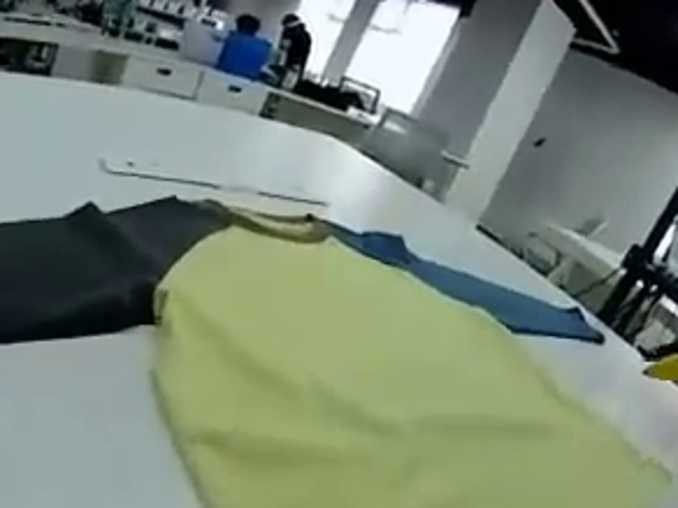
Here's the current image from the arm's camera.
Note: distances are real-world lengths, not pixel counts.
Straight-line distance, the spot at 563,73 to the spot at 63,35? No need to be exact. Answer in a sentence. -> Measured point to point, the spot at 563,73 and the spot at 63,35 are 482cm apart.
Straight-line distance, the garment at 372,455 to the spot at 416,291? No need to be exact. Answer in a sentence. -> Measured point to point, the garment at 372,455 and the spot at 416,291 are 25cm apart.
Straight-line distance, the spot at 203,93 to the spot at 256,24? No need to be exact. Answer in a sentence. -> Measured point to point, the spot at 203,93 and the spot at 256,24 are 215cm apart.
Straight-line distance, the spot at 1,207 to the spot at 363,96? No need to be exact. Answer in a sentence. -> Measured point to point, the spot at 1,207 and the spot at 363,96 are 440cm apart.
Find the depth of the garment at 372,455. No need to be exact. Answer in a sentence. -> The distance from the camera to the garment at 372,455 is 22cm.
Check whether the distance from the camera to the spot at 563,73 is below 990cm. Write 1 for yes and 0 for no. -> 1
